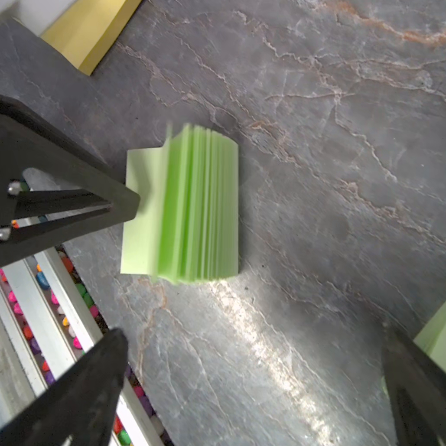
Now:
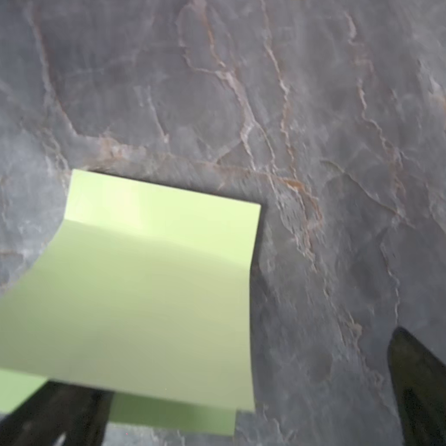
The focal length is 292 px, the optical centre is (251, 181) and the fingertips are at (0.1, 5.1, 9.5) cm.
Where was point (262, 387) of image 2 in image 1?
[304, 263]
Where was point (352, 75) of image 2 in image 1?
[257, 39]
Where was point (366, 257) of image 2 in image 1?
[330, 135]
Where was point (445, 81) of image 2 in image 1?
out of view
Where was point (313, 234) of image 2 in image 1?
[285, 145]
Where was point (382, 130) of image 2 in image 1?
[294, 54]
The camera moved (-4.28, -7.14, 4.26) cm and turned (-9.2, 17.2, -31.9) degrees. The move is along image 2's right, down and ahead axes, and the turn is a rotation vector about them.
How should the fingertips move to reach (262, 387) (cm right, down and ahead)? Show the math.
In image 1: (304, 263)
Lens distortion: small
Without the rotation = (304, 263) rotated by (9.2, -17.2, 31.9) degrees = (182, 208)
Shift in y = 208 - 387 = -179 px
Pixels from centre = 208 - 181 = 27 px
Depth = (focal length * move down - pixels from centre * move ahead) / shift = (292 * (-7.14) - 27 * 4.26) / (-179) = (-2084.88 - 115.02) / (-179) = -2199.9 / (-179) = 12.3 cm
Right of the camera: about 0.4 cm
Down from the camera: about 8.1 cm
Offset = (right, down, depth) - fingertips = (0.4, 8.1, 12.3) - (0.1, 5.1, 9.5) = (0.3, 3.0, 2.8) cm
Between the fingers? no
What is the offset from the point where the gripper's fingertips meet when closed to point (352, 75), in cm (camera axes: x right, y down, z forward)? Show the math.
In image 1: (257, 39)
Lens distortion: small
Without the rotation = (257, 39) rotated by (9.2, -17.2, 31.9) degrees = (265, -19)
Shift in y = -19 - 75 = -94 px
Pixels from centre = -19 - 181 = -200 px
Depth = (focal length * move down - pixels from centre * move ahead) / shift = (292 * (-7.14) - (-200) * 4.26) / (-94) = (-2084.88 - (-852)) / (-94) = -1232.88 / (-94) = 13.1 cm
Right of the camera: about 4.5 cm
Down from the camera: about -4.5 cm
Offset = (right, down, depth) - fingertips = (4.5, -4.5, 13.1) - (0.1, 5.1, 9.5) = (4.4, -9.6, 3.6) cm
Between the fingers? no
